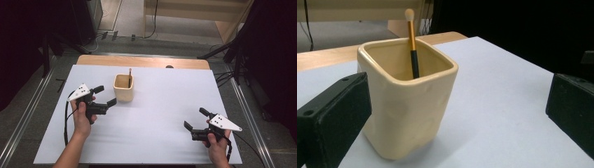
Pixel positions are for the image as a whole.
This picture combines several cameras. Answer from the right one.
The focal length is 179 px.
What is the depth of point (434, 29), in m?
1.61
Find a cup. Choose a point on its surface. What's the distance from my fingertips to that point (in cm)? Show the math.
Where the fingertips would meet: at (455, 79), depth ≈ 11.2 cm
Cup: at (405, 101), depth ≈ 15.2 cm
Forward = object depth − fingertip depth = 15.2 − 11.2 = 4.0 cm
Right of the fingertips ≈ -3.9 cm
Down from the fingertips ≈ 1.9 cm
Total distance = √(forward² + right² + down²) = √(4.0² + (-3.9)² + 1.9²) = 5.9 cm
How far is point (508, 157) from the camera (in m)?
0.24
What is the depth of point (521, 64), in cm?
52.7
